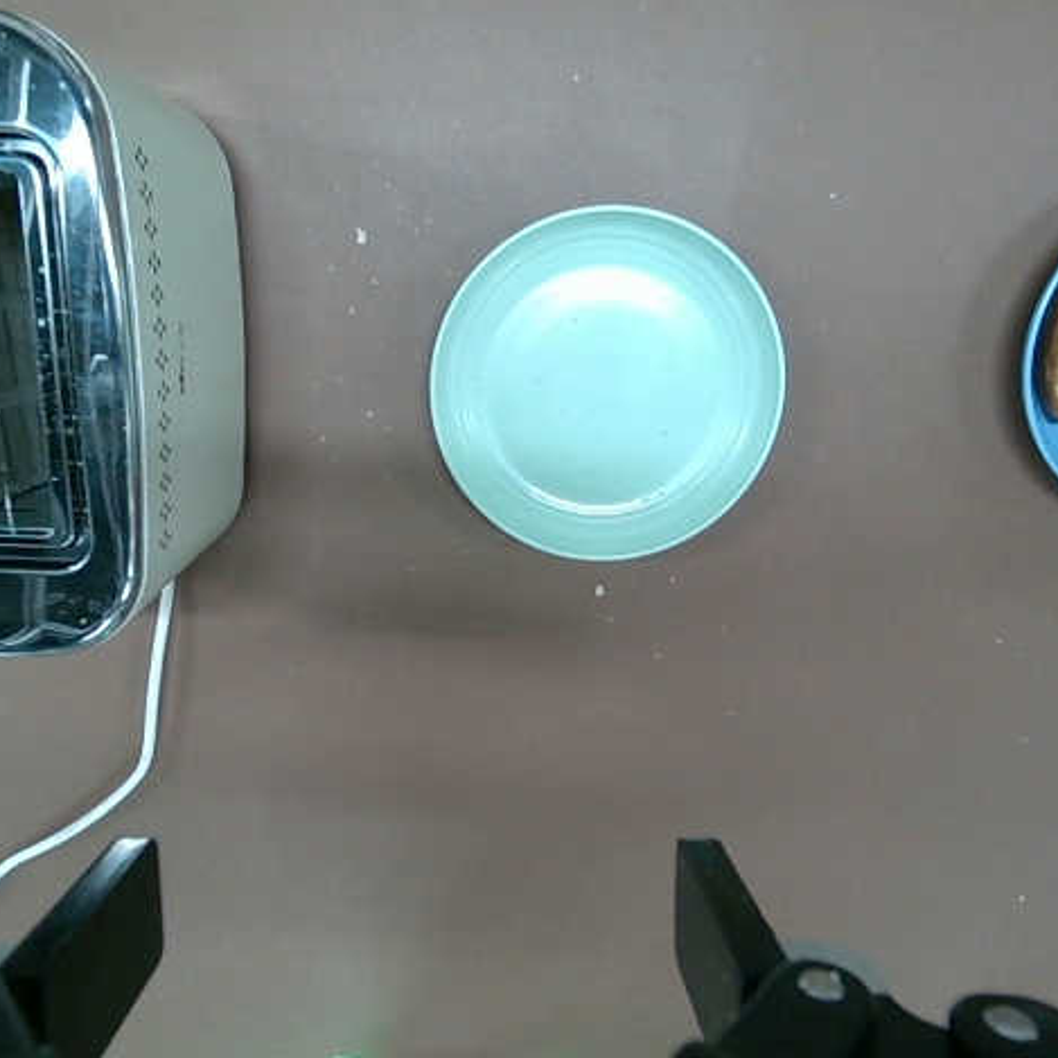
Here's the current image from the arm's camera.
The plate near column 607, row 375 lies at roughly 50.7 cm from the camera.
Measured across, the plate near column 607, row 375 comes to 19.8 cm.
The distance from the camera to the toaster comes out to 31.8 cm.
